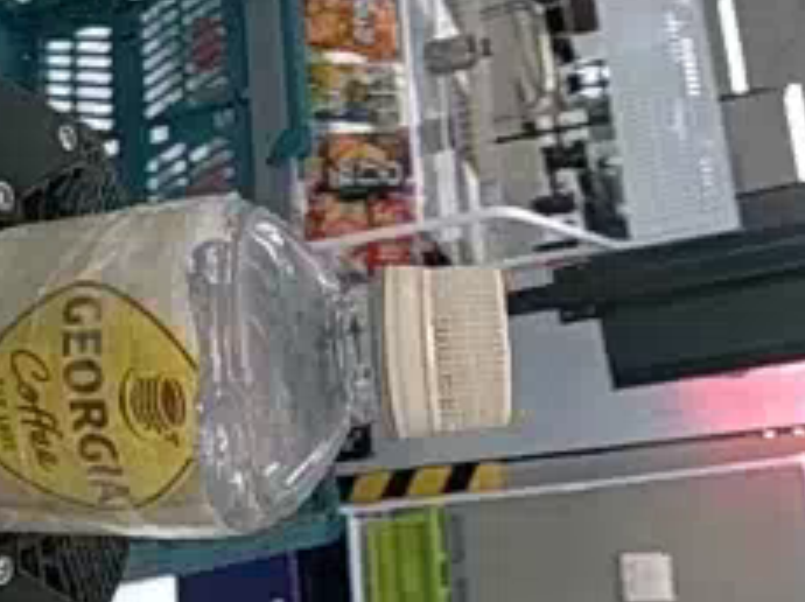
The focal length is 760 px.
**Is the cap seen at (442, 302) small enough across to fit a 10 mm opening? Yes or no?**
no

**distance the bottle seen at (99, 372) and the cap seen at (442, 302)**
approx. 60 mm

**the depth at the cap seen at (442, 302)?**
approx. 140 mm

